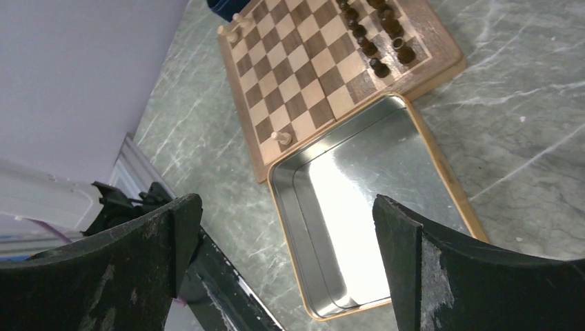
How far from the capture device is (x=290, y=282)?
1.289 ft

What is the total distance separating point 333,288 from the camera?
34.8 centimetres

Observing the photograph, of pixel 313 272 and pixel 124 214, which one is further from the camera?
pixel 124 214

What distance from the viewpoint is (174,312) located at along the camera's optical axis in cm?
52.2

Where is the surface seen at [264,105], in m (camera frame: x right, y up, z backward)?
(-0.048, 0.084, -0.430)

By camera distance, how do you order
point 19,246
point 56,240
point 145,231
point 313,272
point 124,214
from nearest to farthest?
point 145,231 → point 313,272 → point 124,214 → point 19,246 → point 56,240

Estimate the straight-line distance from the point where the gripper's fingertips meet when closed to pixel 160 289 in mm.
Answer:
67

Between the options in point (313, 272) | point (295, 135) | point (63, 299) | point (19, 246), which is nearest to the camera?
point (63, 299)

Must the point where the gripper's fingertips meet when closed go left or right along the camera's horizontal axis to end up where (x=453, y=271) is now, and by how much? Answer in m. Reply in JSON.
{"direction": "right", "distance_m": 0.043}

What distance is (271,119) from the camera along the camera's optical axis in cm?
41.9

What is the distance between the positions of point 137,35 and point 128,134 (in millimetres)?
232

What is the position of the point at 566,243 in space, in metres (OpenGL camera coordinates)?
(0.218, -0.064, -0.240)

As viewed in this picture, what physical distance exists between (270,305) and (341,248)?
13.9cm

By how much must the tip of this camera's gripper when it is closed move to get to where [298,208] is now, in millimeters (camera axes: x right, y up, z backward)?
(6, -38, -231)

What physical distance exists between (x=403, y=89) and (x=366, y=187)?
115mm

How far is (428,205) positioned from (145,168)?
0.583 meters

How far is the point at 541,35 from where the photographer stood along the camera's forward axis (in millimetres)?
270

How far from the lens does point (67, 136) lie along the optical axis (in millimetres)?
643

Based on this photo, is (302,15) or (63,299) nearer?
(63,299)

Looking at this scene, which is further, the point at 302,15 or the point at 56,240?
the point at 56,240

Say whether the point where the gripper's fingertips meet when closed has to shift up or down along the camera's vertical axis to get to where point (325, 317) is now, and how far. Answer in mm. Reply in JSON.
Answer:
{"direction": "down", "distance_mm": 135}

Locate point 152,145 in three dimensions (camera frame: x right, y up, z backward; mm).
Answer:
(-321, 42, -656)

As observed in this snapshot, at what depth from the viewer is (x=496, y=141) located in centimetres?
27.9

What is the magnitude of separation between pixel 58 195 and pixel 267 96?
313 millimetres

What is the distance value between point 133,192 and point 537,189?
0.710 metres

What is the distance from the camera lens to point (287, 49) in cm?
41.8

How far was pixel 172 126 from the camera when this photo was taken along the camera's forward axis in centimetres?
61.4
